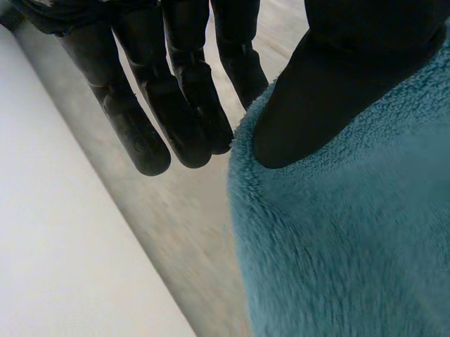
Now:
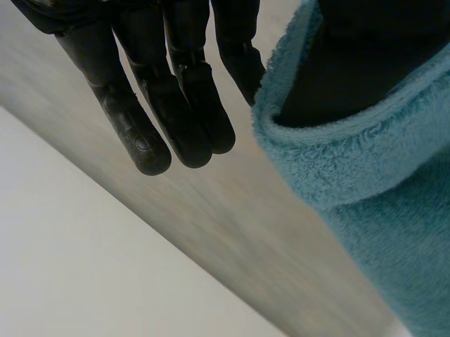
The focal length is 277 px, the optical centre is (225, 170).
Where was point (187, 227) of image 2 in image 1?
[217, 324]
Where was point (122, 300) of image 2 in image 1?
out of view
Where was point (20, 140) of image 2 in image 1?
[93, 195]
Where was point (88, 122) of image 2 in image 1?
[153, 192]
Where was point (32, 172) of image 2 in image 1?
[93, 226]
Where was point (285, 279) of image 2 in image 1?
out of view
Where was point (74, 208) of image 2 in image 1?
[116, 271]
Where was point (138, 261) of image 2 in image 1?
out of view
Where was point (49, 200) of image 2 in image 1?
[98, 257]
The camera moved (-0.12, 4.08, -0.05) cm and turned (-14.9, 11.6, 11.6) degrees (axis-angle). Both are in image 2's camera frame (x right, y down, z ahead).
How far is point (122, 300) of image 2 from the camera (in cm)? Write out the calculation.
Same point in image 1: out of view, so can't triangulate
Depth ≈ 57.3 cm
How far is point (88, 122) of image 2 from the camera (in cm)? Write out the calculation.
Same point in image 1: (153, 192)
Lens distortion: small
Without the rotation = (153, 192) rotated by (14.9, -11.6, -11.6) degrees = (87, 140)
Shift in y = 140 - 122 = 18 px
Pixels from centre = 140 - 170 = -30 px
Depth = (focal length * move down - pixels from centre * move ahead) / shift = (277 * 4.08 - (-30) * (-0.05)) / 18 = (1130.16 - 1.5) / 18 = 1128.66 / 18 = 62.7 cm
